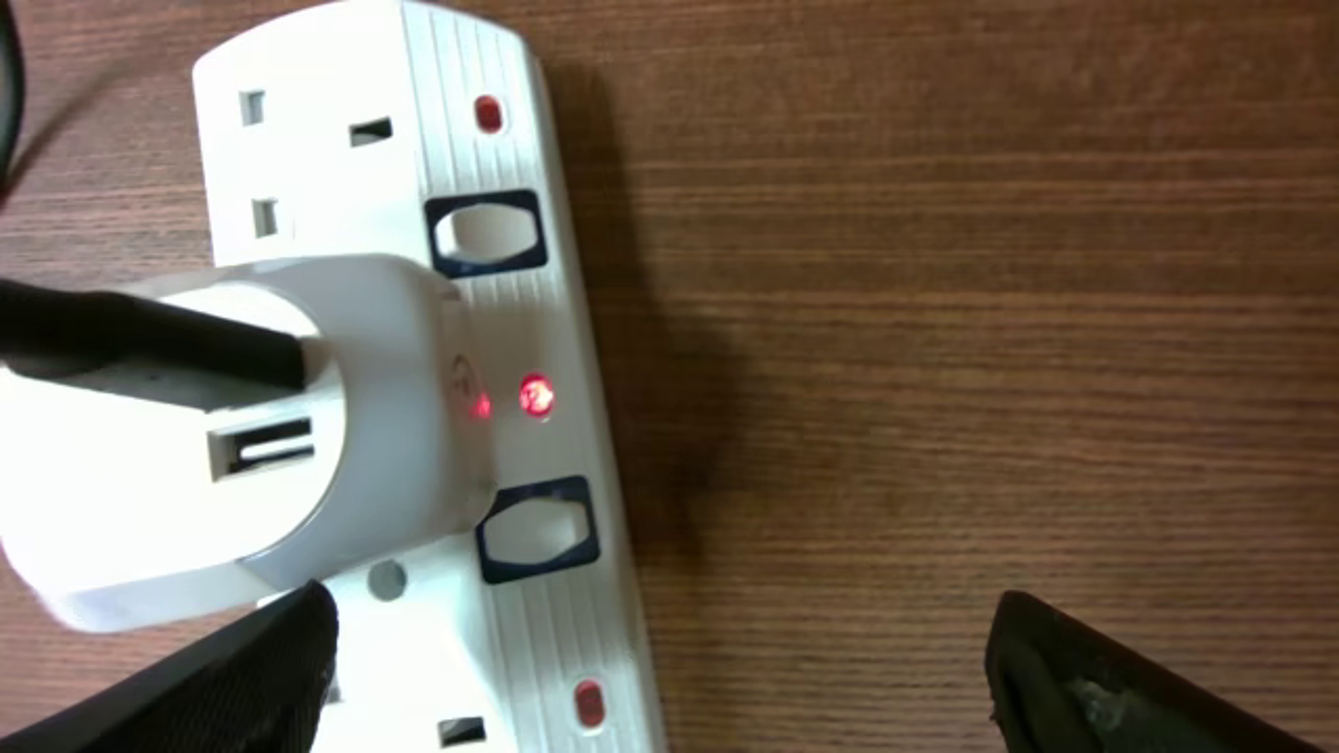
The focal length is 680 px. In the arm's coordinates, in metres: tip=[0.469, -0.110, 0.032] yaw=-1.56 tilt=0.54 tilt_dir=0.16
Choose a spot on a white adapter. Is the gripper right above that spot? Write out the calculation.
White adapter: at (183, 509)
Going straight down, the gripper lands at: (681, 571)
Error right in the image: about -0.061 m
Error up in the image: about 0.016 m
Image right, in the arm's axes = (cos(yaw), sin(yaw)) = (cos(-1.56), sin(-1.56)) = (0.011, -1.000)
Image up, in the arm's axes = (-sin(yaw), cos(yaw)) = (1.000, 0.011)
Move = error right * image right + error up * image up = -0.061 * (0.011, -1.000) + 0.016 * (1.000, 0.011) = (0.015, 0.061) m
Goal = tip + move = (0.469, -0.110) + (0.015, 0.061) = (0.484, -0.049) m
Distance to move = sqrt(0.015^2 + 0.061^2) = 0.063 m
Lined up (within 0.02 m)? 0.063 >= 0.02, so no
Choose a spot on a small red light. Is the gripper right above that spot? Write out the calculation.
Small red light: at (536, 388)
Going straight down, the gripper lands at: (681, 571)
Error right in the image: about -0.025 m
Error up in the image: about 0.034 m
Image right, in the arm's axes = (cos(yaw), sin(yaw)) = (cos(-1.56), sin(-1.56)) = (0.011, -1.000)
Image up, in the arm's axes = (-sin(yaw), cos(yaw)) = (1.000, 0.011)
Move = error right * image right + error up * image up = -0.025 * (0.011, -1.000) + 0.034 * (1.000, 0.011) = (0.034, 0.025) m
Goal = tip + move = (0.469, -0.110) + (0.034, 0.025) = (0.503, -0.085) m
Distance to move = sqrt(0.034^2 + 0.025^2) = 0.042 m
Lined up (within 0.02 m)? 0.042 >= 0.02, so no
